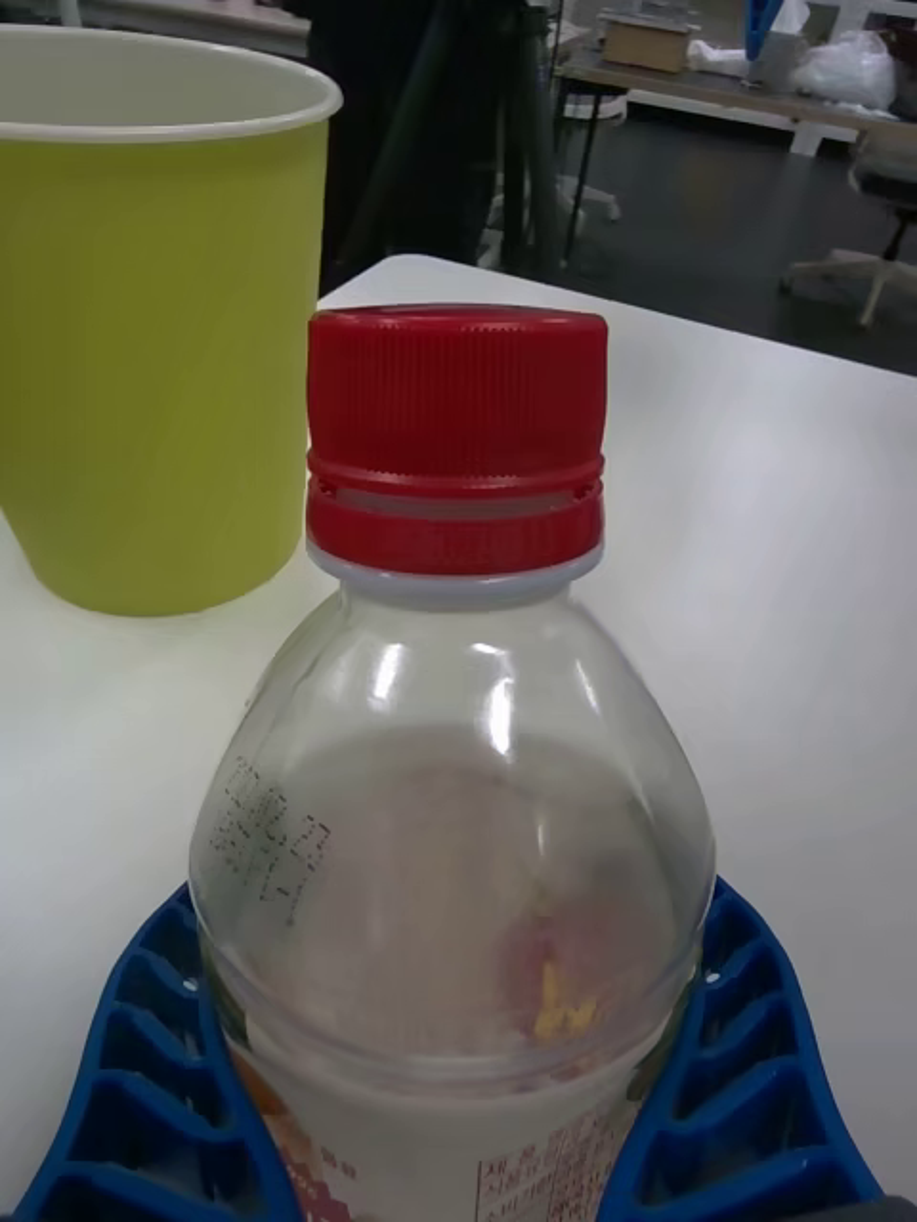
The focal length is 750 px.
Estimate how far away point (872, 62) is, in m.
2.098
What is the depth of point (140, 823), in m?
0.311
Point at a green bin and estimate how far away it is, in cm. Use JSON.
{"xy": [155, 344], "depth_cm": 29.4}
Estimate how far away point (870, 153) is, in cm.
267.6
